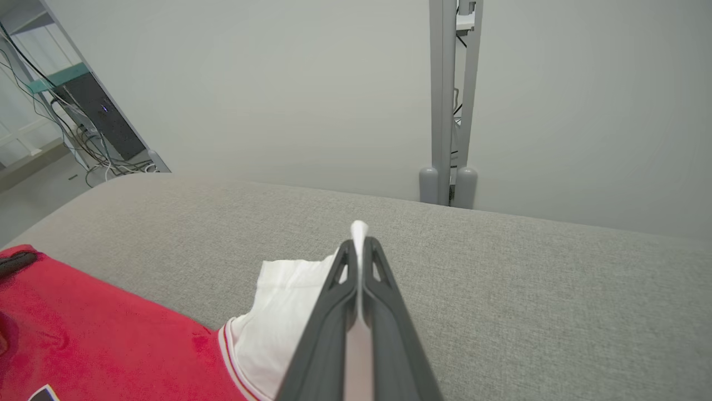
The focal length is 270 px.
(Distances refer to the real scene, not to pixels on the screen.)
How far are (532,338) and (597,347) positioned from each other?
0.038 meters

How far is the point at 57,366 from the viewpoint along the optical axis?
0.208 metres

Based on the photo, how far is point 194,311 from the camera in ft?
0.873

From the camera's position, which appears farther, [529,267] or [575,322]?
[529,267]

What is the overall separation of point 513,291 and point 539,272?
0.098 ft

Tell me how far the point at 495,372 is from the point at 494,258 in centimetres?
9.8

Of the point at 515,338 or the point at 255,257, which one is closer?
the point at 515,338

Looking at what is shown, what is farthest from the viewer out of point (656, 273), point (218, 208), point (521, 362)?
point (218, 208)

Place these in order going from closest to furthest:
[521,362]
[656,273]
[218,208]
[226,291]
[521,362] → [656,273] → [226,291] → [218,208]

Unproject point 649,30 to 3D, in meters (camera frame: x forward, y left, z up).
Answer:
(0.267, -0.318, 0.204)

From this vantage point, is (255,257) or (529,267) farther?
(255,257)

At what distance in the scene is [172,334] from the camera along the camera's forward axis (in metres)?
0.231

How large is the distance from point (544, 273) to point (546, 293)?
19mm

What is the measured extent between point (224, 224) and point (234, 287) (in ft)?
0.370

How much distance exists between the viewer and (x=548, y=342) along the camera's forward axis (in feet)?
0.583

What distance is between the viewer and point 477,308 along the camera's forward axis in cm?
20.7

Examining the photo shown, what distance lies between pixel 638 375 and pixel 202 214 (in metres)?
0.450

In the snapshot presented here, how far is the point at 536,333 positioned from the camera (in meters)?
0.184

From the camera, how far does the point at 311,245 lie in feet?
0.949

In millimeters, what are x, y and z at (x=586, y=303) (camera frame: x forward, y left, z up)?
(193, -170, -61)

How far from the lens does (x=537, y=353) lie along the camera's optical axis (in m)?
0.173

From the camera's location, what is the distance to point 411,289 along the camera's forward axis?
0.231 metres

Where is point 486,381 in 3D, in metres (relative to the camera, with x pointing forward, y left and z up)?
(0.167, -0.083, -0.100)
